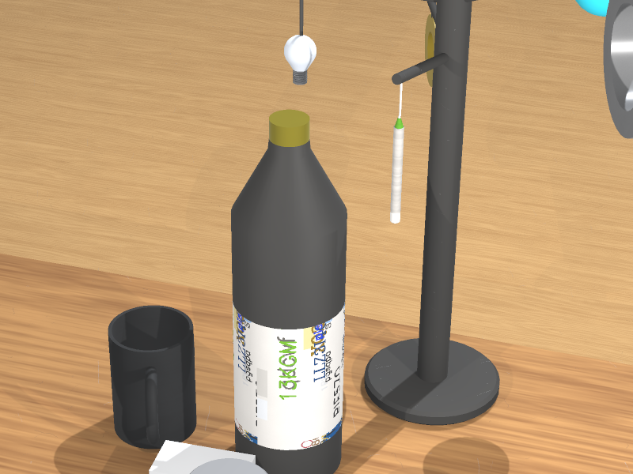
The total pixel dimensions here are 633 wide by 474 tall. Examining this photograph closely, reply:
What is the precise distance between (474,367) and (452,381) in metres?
0.029

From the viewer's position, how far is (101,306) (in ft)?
4.896

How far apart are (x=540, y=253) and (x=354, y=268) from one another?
0.343 metres

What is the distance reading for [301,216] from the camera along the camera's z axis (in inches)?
45.08

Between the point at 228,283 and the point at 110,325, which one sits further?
the point at 228,283

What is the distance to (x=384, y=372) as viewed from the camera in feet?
4.528

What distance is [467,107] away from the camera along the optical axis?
335.9 cm

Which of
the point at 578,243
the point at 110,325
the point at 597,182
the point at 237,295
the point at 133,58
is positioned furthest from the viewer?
the point at 133,58

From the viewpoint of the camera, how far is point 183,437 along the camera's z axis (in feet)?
4.310

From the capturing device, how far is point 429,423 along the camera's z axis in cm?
133.3

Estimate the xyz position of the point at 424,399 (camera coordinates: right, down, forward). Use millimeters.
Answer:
(93, 140, 1346)

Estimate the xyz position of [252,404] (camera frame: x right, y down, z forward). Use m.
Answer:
(-0.050, 0.132, 1.232)

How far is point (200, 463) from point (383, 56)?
243.1 centimetres

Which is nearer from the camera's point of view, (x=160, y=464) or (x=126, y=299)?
(x=160, y=464)

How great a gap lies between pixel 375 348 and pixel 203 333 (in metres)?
0.160

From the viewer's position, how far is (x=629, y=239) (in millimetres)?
2881

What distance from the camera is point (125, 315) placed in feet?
4.284
